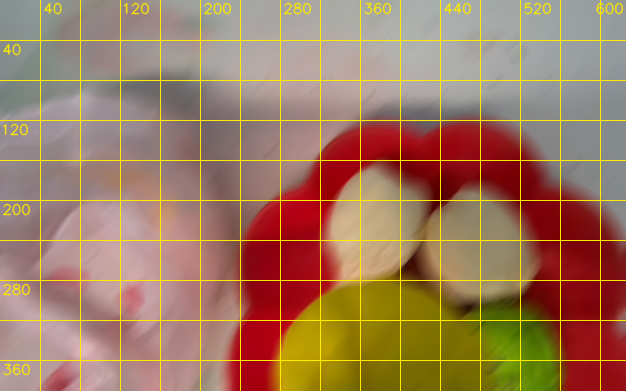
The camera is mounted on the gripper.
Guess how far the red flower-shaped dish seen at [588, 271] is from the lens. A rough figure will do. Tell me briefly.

21 cm, roughly.

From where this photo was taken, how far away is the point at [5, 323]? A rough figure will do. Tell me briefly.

Maybe 36 cm.

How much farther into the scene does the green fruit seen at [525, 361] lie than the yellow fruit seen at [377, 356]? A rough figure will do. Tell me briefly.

10 cm, approximately.

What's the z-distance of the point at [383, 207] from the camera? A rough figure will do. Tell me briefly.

23 cm, roughly.

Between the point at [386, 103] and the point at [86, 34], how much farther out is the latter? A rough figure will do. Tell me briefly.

I'd say 11 cm.

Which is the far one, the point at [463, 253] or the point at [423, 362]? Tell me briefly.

Farther: the point at [463, 253]

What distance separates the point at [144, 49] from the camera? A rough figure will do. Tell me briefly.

Estimated at 41 cm.

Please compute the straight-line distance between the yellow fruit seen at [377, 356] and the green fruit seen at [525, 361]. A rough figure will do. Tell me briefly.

Roughly 15 cm in a straight line.

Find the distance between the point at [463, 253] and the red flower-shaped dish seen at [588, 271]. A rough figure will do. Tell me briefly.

Roughly 9 cm in a straight line.

